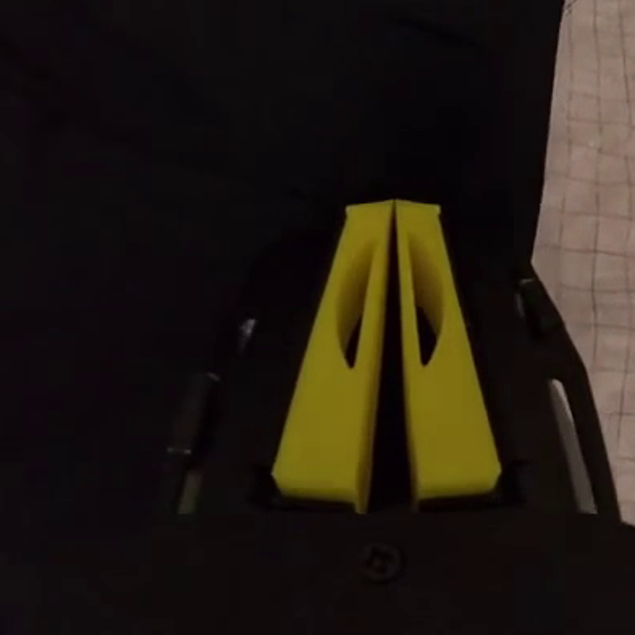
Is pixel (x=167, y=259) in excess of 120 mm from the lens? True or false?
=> true
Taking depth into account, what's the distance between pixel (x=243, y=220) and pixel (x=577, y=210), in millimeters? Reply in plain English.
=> Taking depth into account, pixel (x=243, y=220) and pixel (x=577, y=210) are 151 mm apart.
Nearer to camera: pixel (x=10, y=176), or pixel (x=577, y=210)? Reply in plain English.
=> Between pixel (x=577, y=210) and pixel (x=10, y=176), the nearer to the camera turns out to be pixel (x=577, y=210).
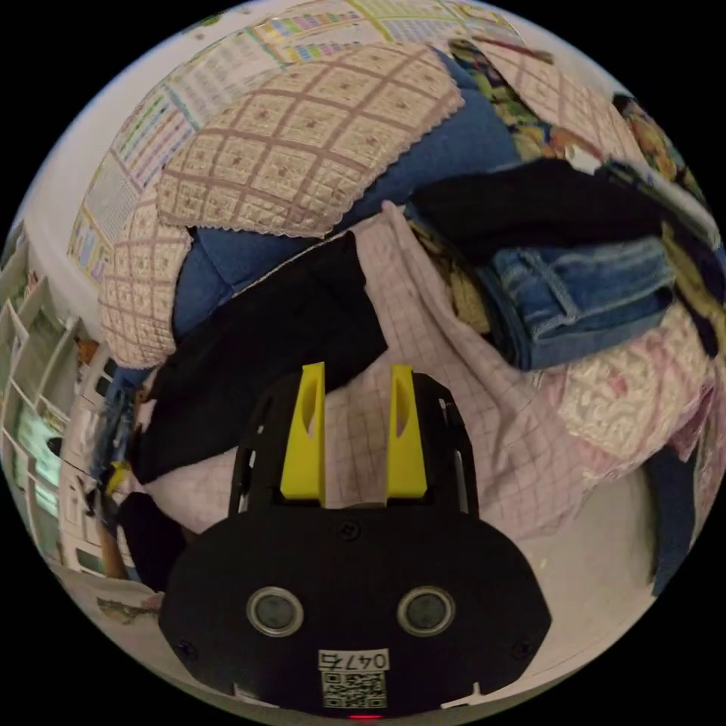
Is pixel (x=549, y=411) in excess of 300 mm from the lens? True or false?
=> false
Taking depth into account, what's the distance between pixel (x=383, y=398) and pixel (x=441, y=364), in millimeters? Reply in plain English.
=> Taking depth into account, pixel (x=383, y=398) and pixel (x=441, y=364) are 68 mm apart.
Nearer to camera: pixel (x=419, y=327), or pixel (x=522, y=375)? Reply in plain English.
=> Between pixel (x=522, y=375) and pixel (x=419, y=327), the nearer to the camera turns out to be pixel (x=522, y=375).
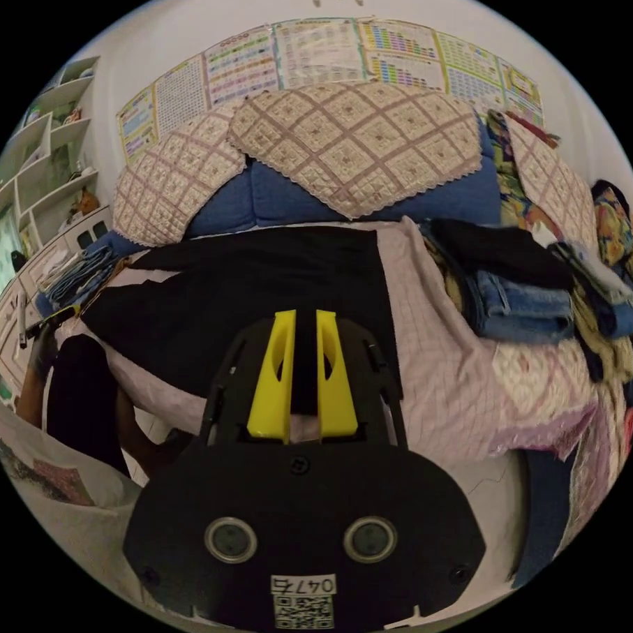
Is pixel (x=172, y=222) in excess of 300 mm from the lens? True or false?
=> true
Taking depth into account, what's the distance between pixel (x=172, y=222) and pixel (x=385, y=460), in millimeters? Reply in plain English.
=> Taking depth into account, pixel (x=172, y=222) and pixel (x=385, y=460) are 1016 mm apart.
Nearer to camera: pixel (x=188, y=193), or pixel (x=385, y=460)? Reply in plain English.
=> Between pixel (x=385, y=460) and pixel (x=188, y=193), the nearer to the camera turns out to be pixel (x=385, y=460).
